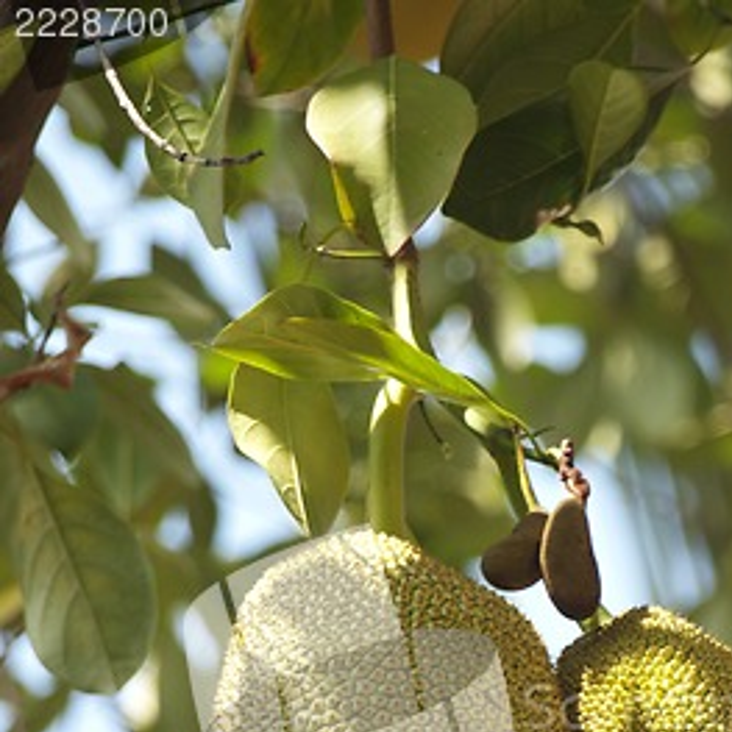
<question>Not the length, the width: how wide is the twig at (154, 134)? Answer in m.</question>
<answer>0.004 m</answer>
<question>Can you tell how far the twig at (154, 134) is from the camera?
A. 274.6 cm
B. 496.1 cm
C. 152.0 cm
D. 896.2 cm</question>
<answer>C</answer>
